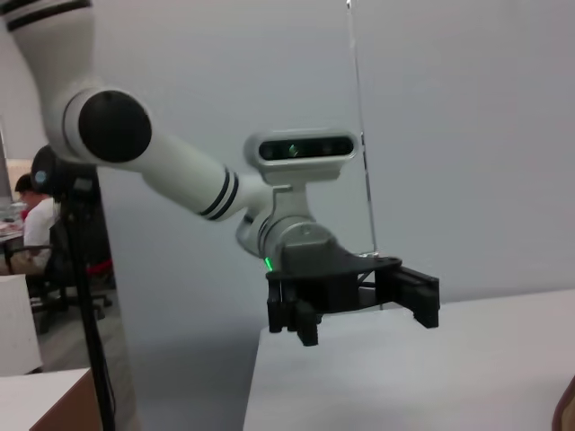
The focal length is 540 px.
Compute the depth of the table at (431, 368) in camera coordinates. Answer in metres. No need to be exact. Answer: 0.64m
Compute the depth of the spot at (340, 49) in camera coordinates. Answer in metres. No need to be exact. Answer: 0.80m
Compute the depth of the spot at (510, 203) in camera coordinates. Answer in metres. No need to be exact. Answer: 0.83m
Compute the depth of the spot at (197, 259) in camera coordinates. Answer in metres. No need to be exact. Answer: 0.85m
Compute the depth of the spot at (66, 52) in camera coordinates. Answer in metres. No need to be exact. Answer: 0.40m
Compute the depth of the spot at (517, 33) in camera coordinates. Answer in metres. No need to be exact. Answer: 0.80m
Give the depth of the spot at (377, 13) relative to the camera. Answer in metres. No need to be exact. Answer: 0.80m
